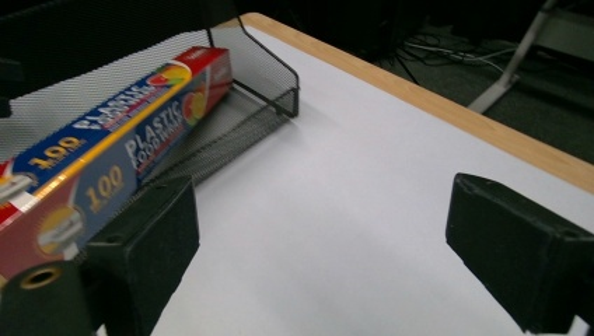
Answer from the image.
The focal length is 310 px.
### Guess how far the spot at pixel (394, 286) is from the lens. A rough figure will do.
Roughly 27 centimetres from the viewpoint.

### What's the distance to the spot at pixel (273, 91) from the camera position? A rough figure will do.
I'd estimate 40 centimetres.

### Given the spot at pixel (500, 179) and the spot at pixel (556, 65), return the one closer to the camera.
That's the spot at pixel (500, 179).

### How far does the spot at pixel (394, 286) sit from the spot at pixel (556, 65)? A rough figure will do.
It's about 230 centimetres.

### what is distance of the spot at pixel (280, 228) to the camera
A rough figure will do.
It's roughly 31 centimetres from the lens.

